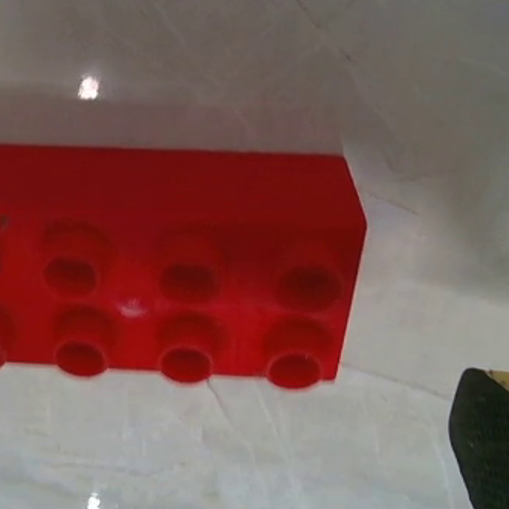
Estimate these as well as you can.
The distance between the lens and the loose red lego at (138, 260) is 0.085 metres.
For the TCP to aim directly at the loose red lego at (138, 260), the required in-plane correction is 0.006 metres left and 0.025 metres up.
